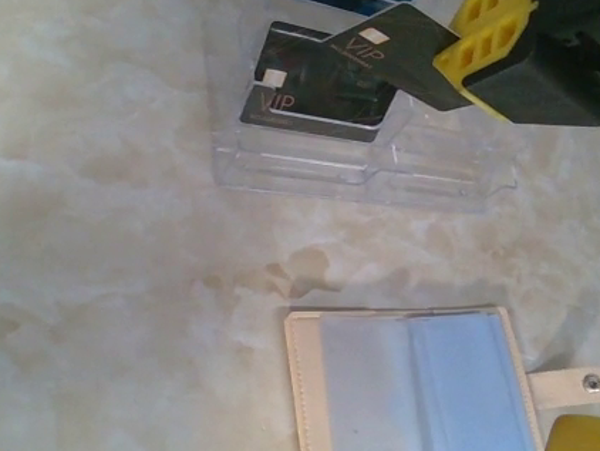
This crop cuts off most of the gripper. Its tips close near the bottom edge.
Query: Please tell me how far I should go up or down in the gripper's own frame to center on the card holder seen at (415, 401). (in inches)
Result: down by 5.4
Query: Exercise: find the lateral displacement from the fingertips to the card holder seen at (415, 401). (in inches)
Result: right by 3.1
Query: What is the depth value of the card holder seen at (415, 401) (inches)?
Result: 11.7
